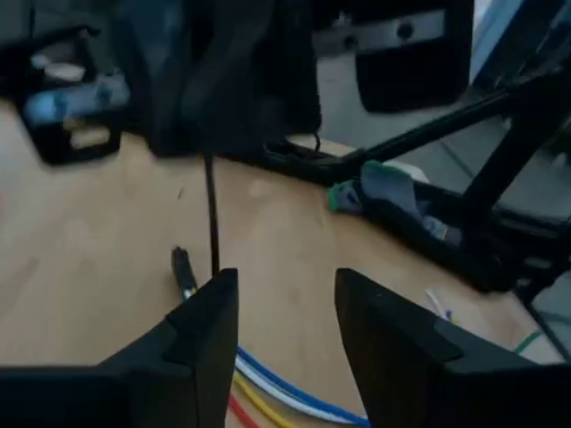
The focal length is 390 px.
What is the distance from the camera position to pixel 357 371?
0.298 ft

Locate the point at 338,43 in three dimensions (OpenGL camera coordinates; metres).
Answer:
(0.020, 0.066, -0.151)

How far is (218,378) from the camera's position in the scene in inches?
2.92

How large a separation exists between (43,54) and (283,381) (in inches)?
9.48

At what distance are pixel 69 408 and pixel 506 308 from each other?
1.667 ft

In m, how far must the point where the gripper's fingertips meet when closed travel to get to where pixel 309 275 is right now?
0.276

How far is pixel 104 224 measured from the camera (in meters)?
0.339

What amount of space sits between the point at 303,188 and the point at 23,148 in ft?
1.094

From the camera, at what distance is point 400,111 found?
0.549 feet

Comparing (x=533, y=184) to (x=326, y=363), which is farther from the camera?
(x=533, y=184)

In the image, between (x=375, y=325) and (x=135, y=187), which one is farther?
(x=135, y=187)

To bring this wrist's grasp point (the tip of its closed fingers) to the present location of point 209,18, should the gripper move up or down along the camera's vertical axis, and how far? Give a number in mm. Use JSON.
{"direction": "up", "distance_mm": 86}

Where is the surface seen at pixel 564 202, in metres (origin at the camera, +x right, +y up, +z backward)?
(2.311, 0.093, -3.365)

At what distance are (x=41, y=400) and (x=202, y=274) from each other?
0.997 feet

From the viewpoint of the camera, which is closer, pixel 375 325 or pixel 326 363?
pixel 375 325

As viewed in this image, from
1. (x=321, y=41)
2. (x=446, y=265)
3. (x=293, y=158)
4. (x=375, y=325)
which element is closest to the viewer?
(x=375, y=325)

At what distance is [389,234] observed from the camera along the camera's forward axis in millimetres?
502

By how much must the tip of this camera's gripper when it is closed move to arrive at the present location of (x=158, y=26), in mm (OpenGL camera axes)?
(-46, 86, -22)

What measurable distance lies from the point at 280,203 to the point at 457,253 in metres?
0.220

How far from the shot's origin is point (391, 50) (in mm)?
162

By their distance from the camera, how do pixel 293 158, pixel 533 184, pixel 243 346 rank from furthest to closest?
pixel 533 184
pixel 293 158
pixel 243 346

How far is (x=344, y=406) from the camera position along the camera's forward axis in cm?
27.6

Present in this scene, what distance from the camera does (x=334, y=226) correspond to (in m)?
0.473

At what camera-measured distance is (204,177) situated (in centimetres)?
45.9

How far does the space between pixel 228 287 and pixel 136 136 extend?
449 millimetres

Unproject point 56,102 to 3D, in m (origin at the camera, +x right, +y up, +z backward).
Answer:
(-0.098, 0.048, -0.157)

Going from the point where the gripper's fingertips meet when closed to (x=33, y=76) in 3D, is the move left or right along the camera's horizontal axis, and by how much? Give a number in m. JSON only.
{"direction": "left", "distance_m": 0.107}
